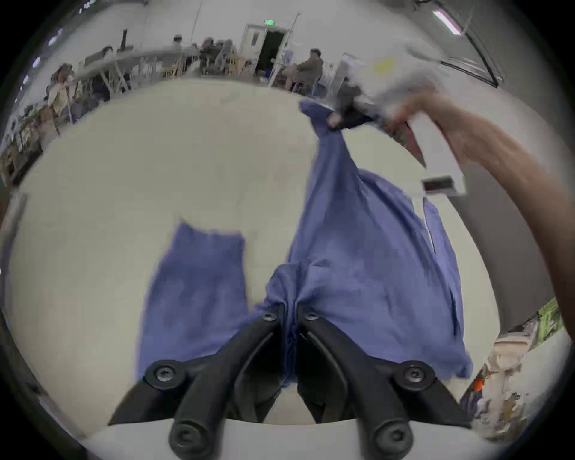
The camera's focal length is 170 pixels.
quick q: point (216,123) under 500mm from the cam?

Yes.

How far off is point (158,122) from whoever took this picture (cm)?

Around 28.4cm.

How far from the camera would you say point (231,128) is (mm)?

Point (231,128) sits about 332mm away.

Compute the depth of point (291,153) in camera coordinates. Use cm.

The camera is 34.1cm from point (291,153).

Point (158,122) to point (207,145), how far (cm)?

They're about 20.1cm apart.

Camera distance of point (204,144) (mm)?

I'd say 275mm.

